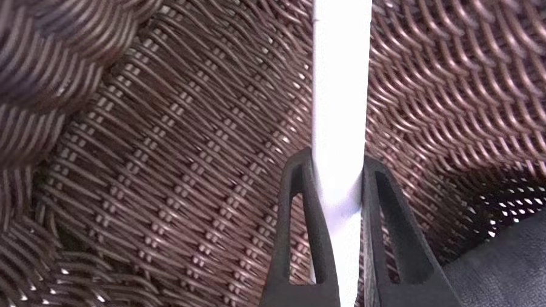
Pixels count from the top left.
| viewer distance to the surface at x=452, y=122 | 18.7 centimeters. |
| range to the white marker pen at x=340, y=78 | 11.7 centimeters. |
| the surface at x=293, y=38 observed depth | 19.0 centimeters. |
| camera range to the surface at x=241, y=272 | 17.9 centimeters. |
| the surface at x=85, y=231 depth from viewpoint | 15.6 centimeters. |
| the surface at x=237, y=155 depth | 18.0 centimeters. |
